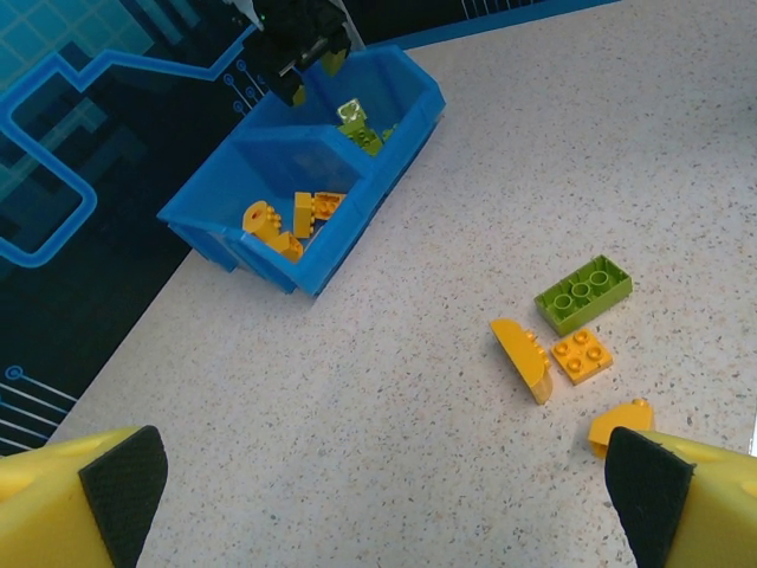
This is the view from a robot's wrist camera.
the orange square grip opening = 3.2 cm.
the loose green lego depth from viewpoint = 35.5 cm.
